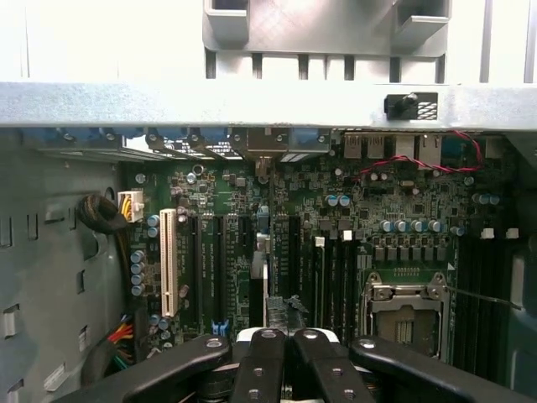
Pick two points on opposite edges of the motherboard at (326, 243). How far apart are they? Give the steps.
Physical size ≈ 27.5 cm
Edge pixels: (130, 238), (458, 248)
Apparent size = √((458 - 130)² + (248 - 238)²) = 328 px
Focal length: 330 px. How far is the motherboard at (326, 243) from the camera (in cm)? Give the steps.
Distance = focal length · physical size / apparent size = 330 · 27.5 / 328 = 27.7 cm
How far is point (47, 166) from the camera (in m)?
0.180
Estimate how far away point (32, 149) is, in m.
0.168
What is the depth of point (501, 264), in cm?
27.7
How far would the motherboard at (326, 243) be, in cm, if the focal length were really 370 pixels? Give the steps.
Distance = focal length · physical size / apparent size = 370 · 27.5 / 328 = 31.0 cm
